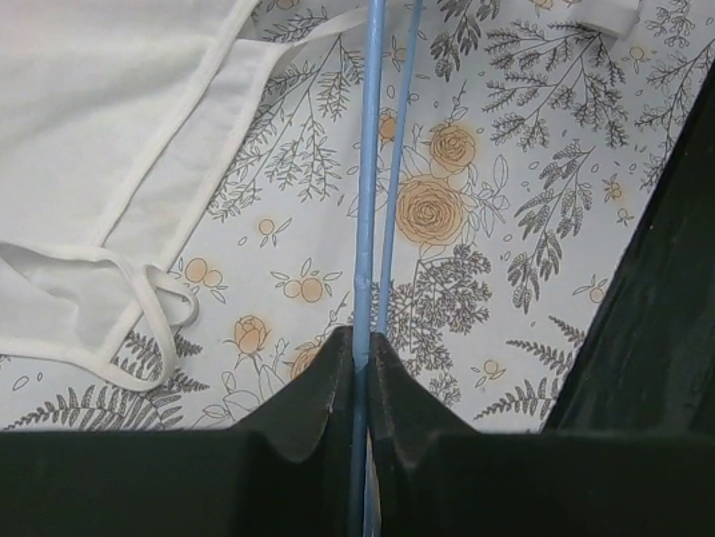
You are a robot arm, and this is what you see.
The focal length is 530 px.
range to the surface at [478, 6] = 32 centimeters
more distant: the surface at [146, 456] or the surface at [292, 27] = the surface at [292, 27]
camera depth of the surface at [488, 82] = 31 centimeters
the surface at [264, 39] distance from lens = 31 centimeters
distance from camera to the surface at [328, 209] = 29 centimeters
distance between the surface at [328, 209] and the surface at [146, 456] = 26 centimeters
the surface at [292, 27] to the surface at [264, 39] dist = 2 centimeters
